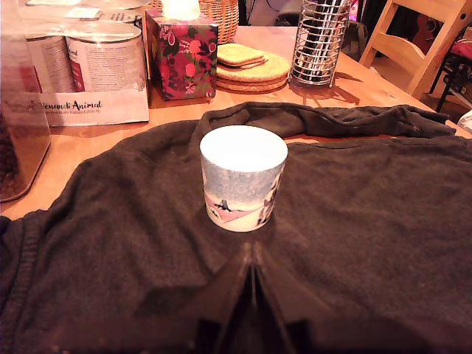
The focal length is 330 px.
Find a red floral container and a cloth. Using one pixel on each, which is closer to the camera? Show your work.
Red floral container: at (182, 47), depth ~ 52.0 cm
Cloth: at (369, 225), depth ~ 34.3 cm
Depths: 34.3 < 52.0
Closer: cloth
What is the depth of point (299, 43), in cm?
62.8
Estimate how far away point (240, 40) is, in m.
0.928
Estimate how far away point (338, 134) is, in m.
0.494
